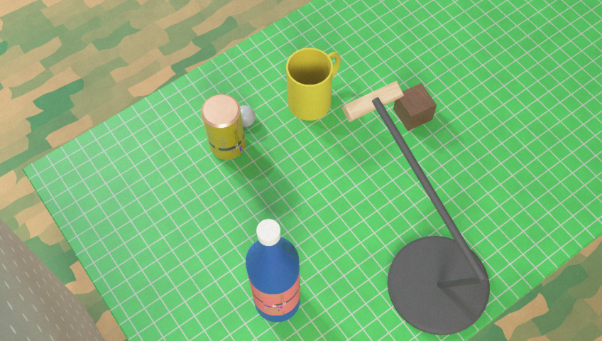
The actual distance between the spot at pixel <419, 194> and the block at <414, 107> is close to 0.16 m.
The actual distance between the ball at <247, 115> and the can at <223, 126> is close to 0.11 m.
Measured from the camera, the block at <414, 107> is 1.29 m away.
The depth of the bottle at <273, 273> is 0.98 m.
Relative to the camera, the can at <223, 126> sits at a depth of 1.20 m.
The camera sees the spot at pixel <419, 194> at a depth of 1.27 m.
The spot at pixel <154, 194> lies at a distance from the bottle at <273, 273> of about 0.38 m.
